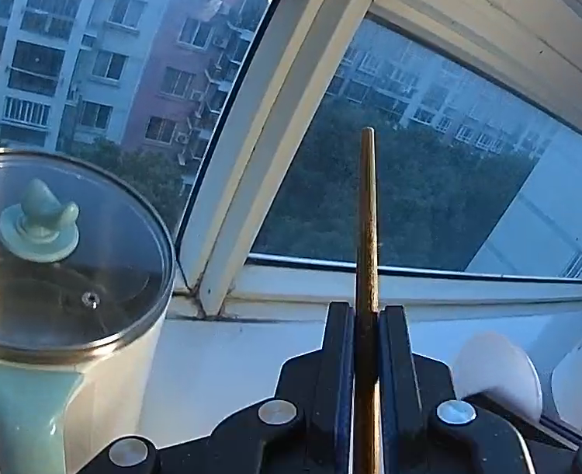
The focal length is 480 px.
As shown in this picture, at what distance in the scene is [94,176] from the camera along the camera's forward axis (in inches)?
11.76

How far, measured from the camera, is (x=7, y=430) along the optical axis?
0.164 meters

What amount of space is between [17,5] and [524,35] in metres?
0.431

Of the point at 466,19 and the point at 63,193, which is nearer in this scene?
the point at 63,193

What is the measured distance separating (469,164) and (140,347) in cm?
45.1

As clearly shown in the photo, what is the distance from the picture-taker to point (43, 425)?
0.173m

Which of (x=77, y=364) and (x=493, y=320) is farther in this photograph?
(x=493, y=320)

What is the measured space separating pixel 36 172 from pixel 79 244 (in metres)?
0.065

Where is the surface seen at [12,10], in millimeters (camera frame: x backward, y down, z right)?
(-285, -160, -217)

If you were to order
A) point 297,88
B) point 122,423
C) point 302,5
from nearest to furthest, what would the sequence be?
point 122,423 < point 302,5 < point 297,88

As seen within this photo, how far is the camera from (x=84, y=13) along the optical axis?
310 millimetres

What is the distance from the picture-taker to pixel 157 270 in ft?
0.866

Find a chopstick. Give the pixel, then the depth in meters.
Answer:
[365,329], 0.120 meters

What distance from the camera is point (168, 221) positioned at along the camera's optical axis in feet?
1.492

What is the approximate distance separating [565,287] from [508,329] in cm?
27.7

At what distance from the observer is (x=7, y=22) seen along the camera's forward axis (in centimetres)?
29.0

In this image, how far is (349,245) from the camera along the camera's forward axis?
561mm

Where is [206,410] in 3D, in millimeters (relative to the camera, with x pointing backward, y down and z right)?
(-373, 142, -73)
